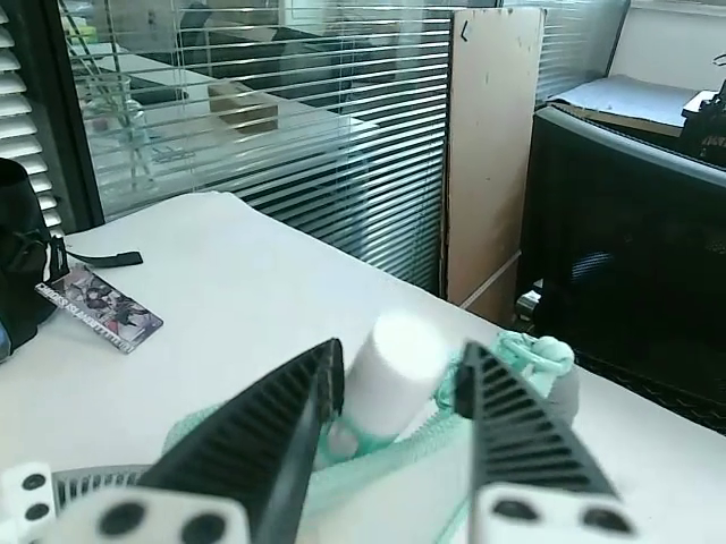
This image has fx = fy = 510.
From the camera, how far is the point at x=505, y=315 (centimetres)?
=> Maybe 144.3 cm.
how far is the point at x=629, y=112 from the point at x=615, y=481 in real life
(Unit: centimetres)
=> ~111.3 cm
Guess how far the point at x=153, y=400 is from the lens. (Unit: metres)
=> Around 0.403 m.
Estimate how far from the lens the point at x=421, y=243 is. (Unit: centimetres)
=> Roughly 117.3 cm from the viewpoint.
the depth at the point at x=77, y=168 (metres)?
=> It's about 0.584 m away.
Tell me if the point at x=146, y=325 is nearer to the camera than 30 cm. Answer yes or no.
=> No
